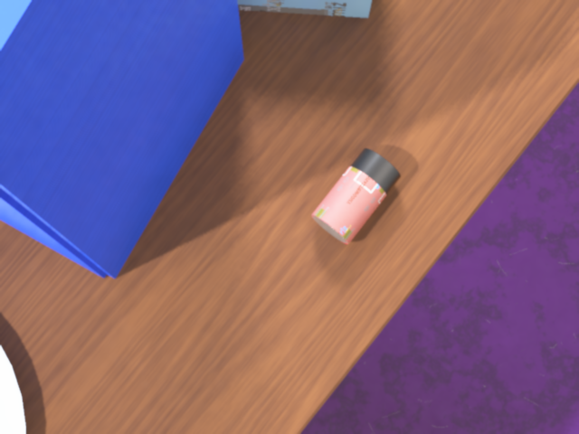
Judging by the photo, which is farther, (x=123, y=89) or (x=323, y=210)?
(x=323, y=210)

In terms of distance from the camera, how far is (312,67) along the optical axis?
0.915m

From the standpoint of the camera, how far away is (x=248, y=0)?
2.947ft

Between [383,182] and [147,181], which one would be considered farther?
[383,182]

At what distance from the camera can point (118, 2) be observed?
1.811 ft

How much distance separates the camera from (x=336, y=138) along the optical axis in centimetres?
90.6

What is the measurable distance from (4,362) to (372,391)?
101.4cm

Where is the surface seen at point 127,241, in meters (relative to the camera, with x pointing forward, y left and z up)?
(0.859, 0.111, -0.017)

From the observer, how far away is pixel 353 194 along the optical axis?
34.10 inches

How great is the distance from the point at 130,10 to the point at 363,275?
36.4 cm

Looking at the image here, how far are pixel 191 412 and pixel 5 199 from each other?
1.115ft

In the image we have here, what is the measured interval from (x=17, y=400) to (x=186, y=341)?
0.122m

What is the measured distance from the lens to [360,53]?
0.916 meters

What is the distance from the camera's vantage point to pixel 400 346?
1822 mm

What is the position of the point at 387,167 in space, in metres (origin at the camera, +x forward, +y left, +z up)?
(0.870, -0.068, 0.034)

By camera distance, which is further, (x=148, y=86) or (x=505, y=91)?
(x=505, y=91)

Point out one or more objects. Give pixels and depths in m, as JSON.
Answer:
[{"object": "battery", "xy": [356, 195], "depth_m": 0.866}]

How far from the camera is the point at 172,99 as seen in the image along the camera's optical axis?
759 millimetres
